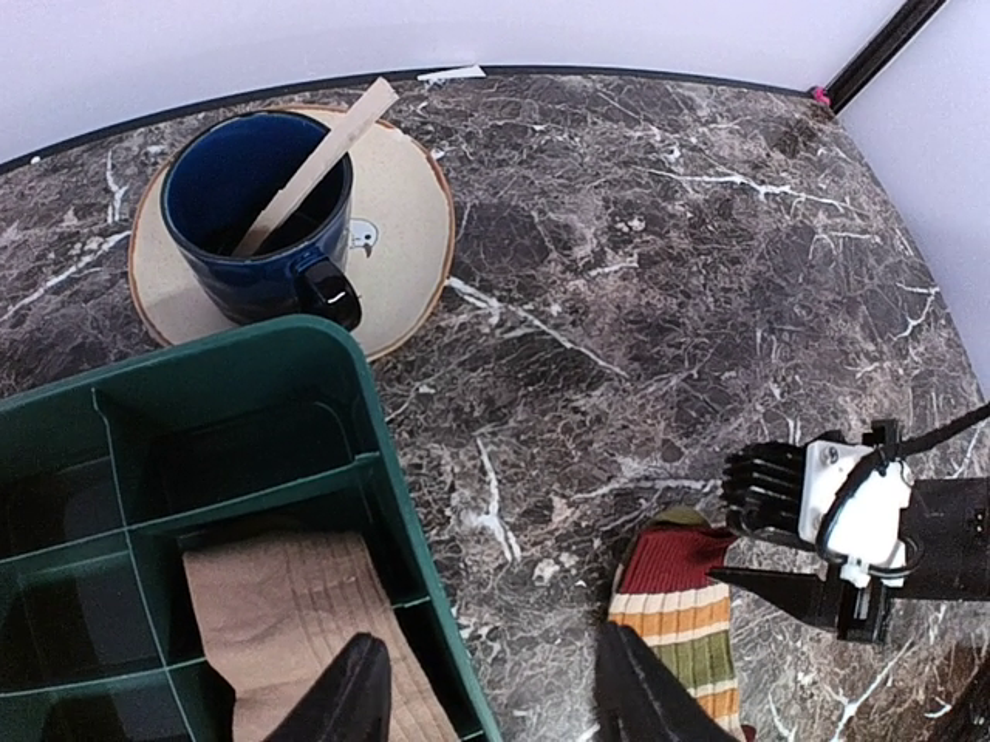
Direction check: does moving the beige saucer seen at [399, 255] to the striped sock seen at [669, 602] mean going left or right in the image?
right
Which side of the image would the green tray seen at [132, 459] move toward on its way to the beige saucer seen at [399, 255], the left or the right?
right
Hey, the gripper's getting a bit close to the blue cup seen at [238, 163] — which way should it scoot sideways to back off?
right
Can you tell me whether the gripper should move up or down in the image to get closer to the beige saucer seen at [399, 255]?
up
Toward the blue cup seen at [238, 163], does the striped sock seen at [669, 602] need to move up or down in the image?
up
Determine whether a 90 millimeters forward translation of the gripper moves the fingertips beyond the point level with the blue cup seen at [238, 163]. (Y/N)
N.
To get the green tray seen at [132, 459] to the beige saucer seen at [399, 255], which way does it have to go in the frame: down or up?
up
